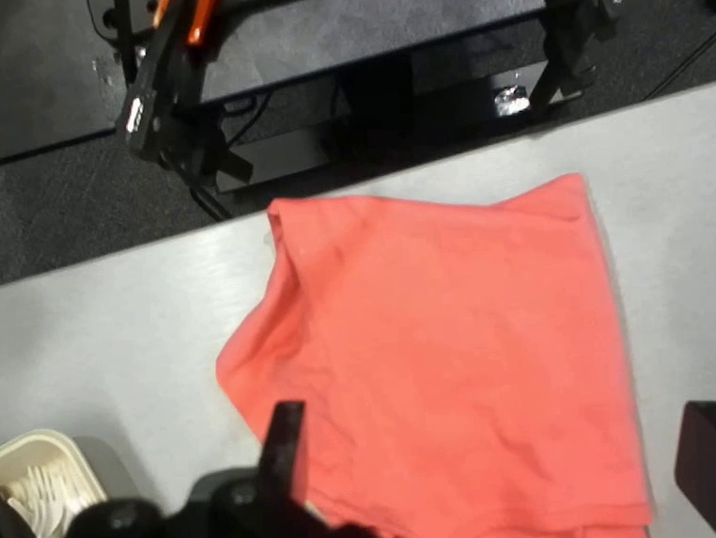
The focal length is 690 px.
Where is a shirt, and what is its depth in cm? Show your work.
Position in the image: (447, 334)
Edge pixels: (235, 407), (630, 373)
Size in pixels = √((630 − 235)² + (407 − 373)²) = 396 px
Physical size ≈ 25.7 cm
Distance from the camera = focal length × physical size / size in pixels = 690 × 25.7 / 396 = 44.8 cm
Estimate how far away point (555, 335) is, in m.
0.418
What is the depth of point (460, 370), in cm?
42.4
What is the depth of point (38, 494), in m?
0.501
